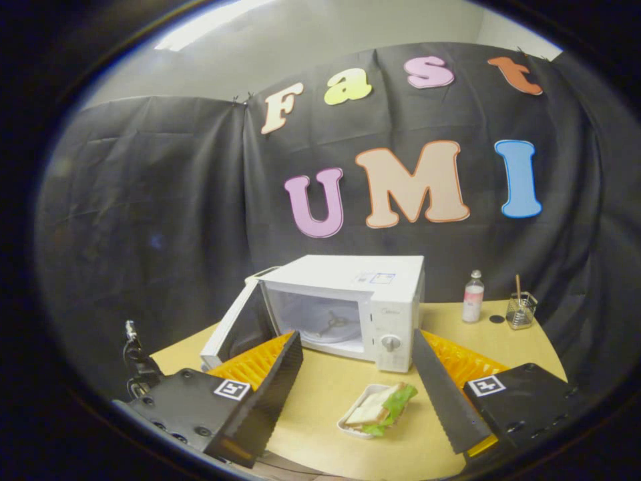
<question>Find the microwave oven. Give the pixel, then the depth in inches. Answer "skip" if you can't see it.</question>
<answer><347, 307>, 28 inches</answer>
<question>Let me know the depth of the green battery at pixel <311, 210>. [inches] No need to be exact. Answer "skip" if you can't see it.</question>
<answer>skip</answer>
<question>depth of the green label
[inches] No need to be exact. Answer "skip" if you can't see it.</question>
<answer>skip</answer>
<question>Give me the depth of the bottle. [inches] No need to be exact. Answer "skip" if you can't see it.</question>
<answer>Roughly 19 inches.</answer>
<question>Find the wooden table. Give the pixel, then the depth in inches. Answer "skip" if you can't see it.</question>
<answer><328, 394>, 14 inches</answer>
